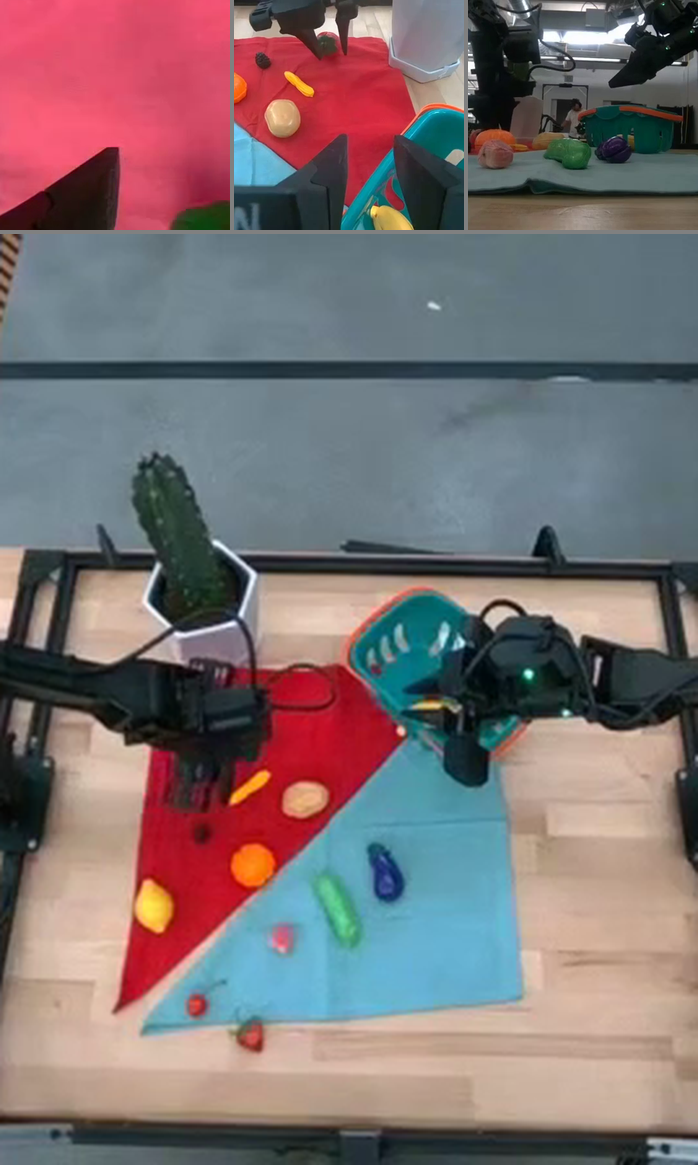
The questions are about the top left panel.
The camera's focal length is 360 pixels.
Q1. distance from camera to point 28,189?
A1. 157 millimeters.

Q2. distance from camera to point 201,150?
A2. 121 millimeters.

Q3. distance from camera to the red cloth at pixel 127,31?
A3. 119 millimeters.

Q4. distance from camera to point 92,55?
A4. 125 millimeters.

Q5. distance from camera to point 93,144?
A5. 137 millimeters.

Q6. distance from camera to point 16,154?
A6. 154 millimeters.

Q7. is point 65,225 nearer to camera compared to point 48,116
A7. Yes.

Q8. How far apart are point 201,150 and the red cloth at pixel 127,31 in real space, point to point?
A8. 48 millimeters.

